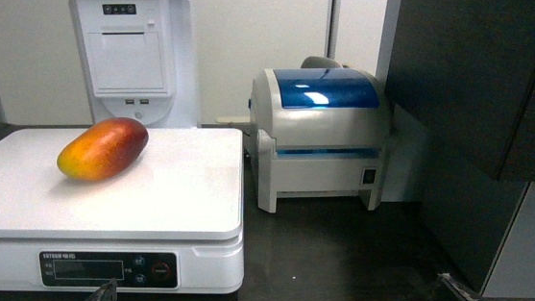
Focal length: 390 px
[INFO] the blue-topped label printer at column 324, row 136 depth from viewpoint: 49.3 cm
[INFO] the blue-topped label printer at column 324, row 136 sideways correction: right: 9.9 cm
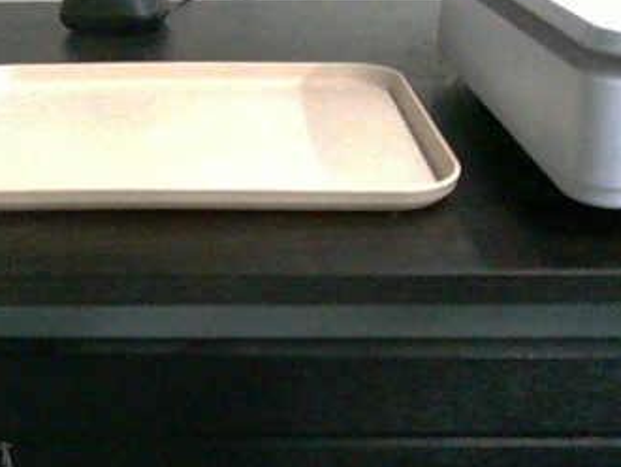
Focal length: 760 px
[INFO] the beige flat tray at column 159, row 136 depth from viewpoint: 45.3 cm
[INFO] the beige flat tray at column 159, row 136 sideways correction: left: 6.1 cm
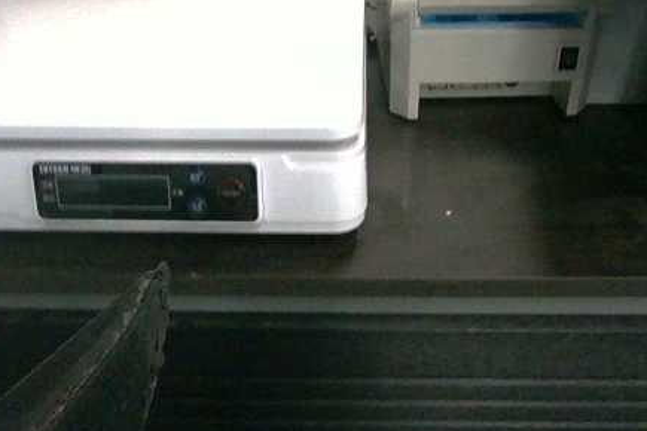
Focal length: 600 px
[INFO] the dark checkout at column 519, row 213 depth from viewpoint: 41.8 cm
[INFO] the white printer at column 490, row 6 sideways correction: right: 9.6 cm
